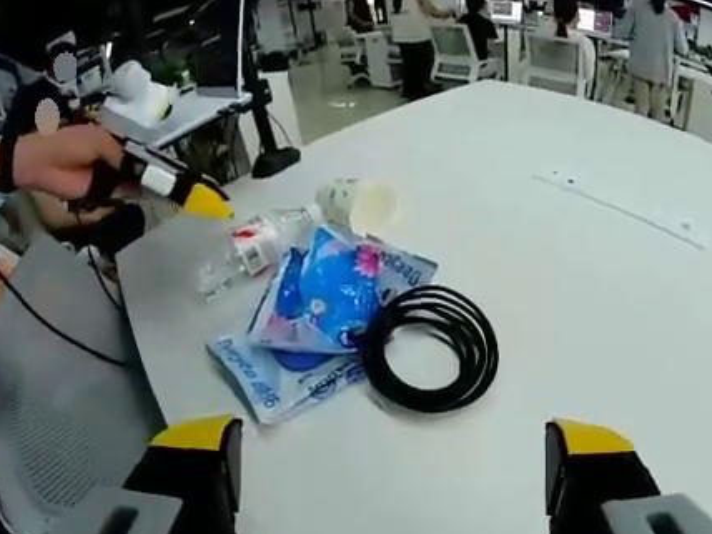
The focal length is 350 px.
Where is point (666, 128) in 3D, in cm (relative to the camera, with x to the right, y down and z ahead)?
(81.0, -36.3, 59.8)

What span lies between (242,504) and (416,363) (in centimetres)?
18.5

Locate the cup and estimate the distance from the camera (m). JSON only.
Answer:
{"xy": [353, 200], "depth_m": 0.395}

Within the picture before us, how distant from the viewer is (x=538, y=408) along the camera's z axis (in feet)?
0.750

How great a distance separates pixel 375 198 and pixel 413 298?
0.158 metres

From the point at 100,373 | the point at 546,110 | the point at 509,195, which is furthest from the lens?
the point at 546,110

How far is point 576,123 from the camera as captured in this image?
25.09 inches

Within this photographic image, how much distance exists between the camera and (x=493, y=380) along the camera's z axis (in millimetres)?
238

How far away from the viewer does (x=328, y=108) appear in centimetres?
347.5

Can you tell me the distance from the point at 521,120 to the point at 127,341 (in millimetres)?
848

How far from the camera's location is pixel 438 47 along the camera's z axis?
2.586 m

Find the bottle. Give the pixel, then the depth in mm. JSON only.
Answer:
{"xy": [243, 248], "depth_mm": 375}

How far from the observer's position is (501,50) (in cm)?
271.5

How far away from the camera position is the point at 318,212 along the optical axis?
414 millimetres

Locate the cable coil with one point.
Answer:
[430, 348]

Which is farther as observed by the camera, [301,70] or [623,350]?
[301,70]

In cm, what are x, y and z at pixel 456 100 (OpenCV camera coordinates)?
(26.3, -44.5, 83.4)

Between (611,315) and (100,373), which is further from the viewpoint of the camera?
(100,373)

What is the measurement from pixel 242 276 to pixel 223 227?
0.144 m

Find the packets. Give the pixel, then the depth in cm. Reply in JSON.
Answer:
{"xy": [318, 298], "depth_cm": 32.4}

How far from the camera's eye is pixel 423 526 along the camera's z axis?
0.599 ft
